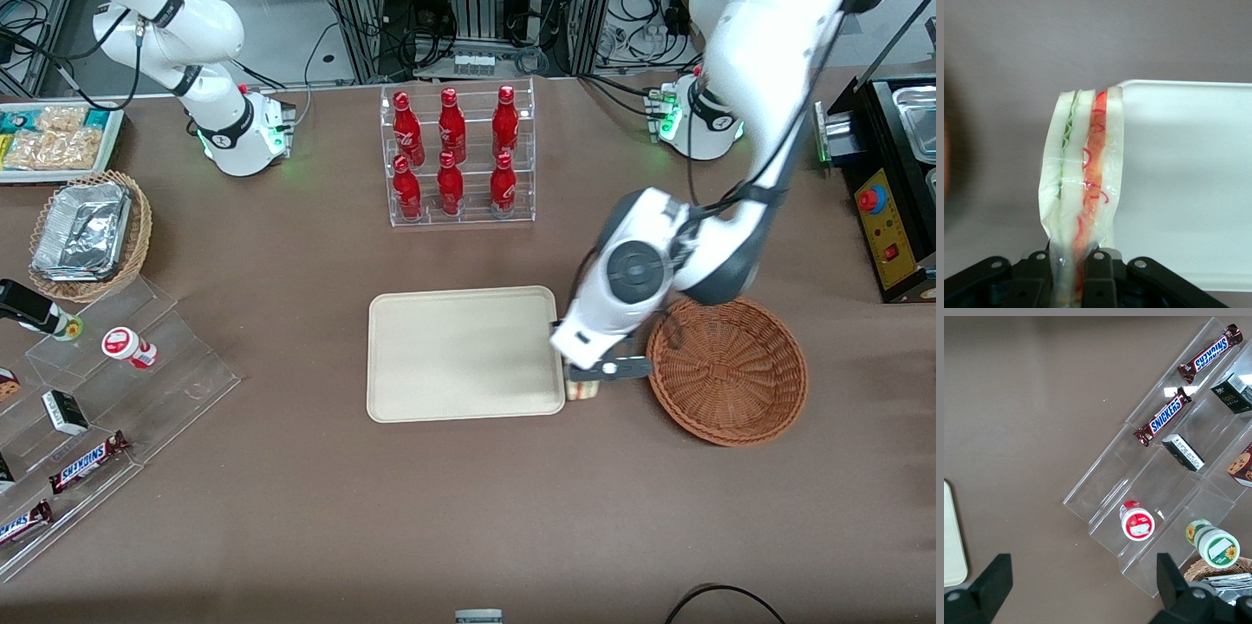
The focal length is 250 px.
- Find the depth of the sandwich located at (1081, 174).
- The photo places the sandwich located at (1081, 174) at a depth of 5 inches.
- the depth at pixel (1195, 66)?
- Measured from the camera, pixel (1195, 66) is 10 inches away.
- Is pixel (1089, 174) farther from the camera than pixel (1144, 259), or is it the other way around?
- Of the two, pixel (1089, 174) and pixel (1144, 259), the farther is pixel (1089, 174).
